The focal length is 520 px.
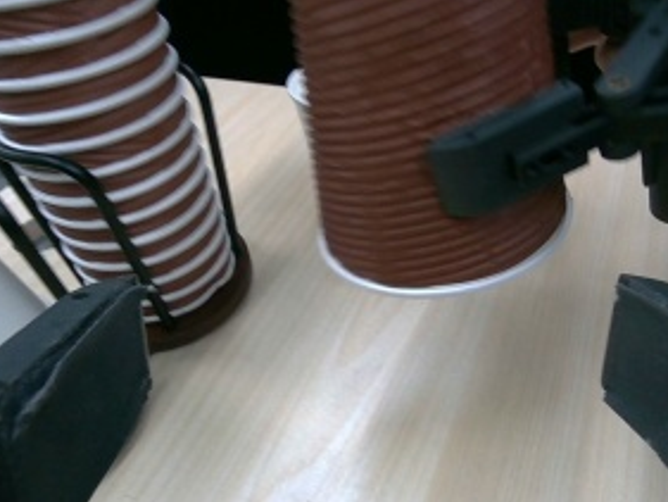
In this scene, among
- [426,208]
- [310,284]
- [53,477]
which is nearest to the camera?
[53,477]

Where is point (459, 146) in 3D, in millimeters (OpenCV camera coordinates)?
(31, -25, 126)

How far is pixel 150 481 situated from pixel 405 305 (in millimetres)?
161

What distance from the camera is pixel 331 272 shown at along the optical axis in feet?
1.072

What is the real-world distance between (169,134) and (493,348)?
0.642 feet

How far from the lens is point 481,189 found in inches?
5.20

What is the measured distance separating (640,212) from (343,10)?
0.291 metres

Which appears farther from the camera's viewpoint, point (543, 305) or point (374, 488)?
point (543, 305)

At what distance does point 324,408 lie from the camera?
25.9 centimetres

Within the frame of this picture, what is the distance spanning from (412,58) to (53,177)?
0.568 feet

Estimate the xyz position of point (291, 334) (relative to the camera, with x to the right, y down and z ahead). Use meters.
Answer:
(-0.024, 0.048, 0.295)

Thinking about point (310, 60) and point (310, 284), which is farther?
point (310, 284)

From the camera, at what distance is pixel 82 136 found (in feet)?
0.706

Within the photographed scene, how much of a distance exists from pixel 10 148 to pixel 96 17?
0.228 ft

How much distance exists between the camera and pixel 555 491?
21.8 centimetres

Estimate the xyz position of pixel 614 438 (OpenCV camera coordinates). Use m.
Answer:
(0.128, 0.086, 0.232)

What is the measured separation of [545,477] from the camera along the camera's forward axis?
0.223 meters

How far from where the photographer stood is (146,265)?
260 millimetres

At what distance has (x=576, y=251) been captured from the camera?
1.048ft

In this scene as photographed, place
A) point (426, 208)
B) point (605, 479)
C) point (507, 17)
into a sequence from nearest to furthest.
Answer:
point (507, 17), point (426, 208), point (605, 479)

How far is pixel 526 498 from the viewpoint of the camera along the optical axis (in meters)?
0.217

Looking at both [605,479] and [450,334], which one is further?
[450,334]

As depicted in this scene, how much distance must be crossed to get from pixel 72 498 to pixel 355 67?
0.110 metres
